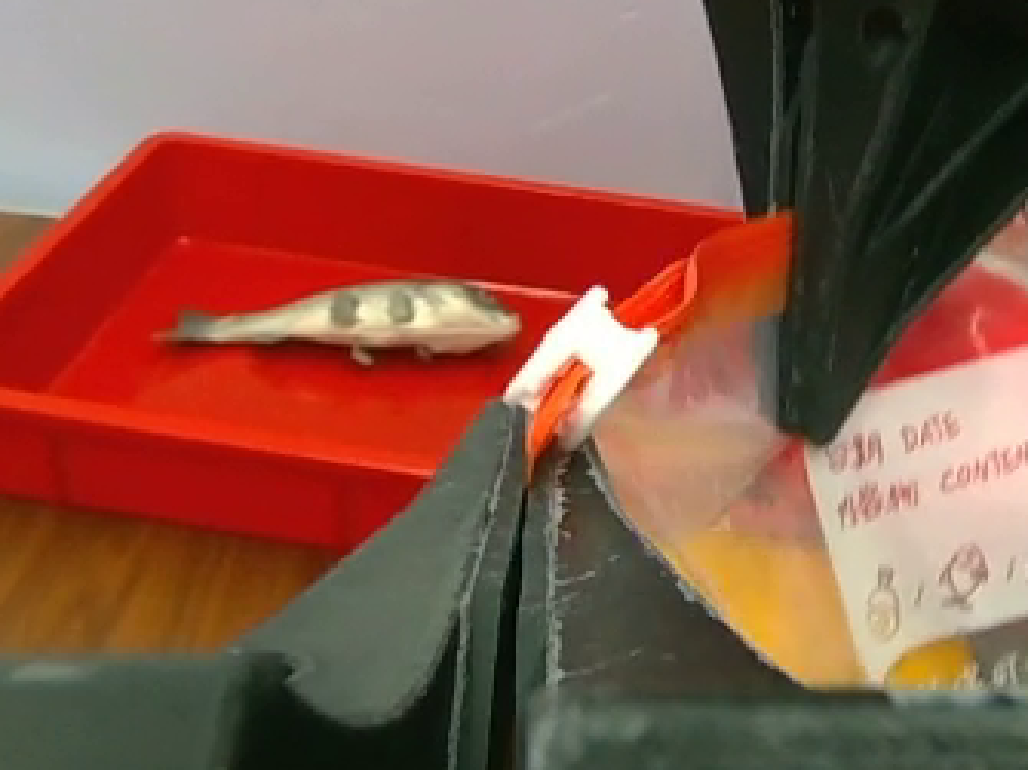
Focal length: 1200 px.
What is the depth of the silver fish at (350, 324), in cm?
72.3
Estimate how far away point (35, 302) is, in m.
0.655
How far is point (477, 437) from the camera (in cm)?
12.9
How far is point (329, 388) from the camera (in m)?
0.700
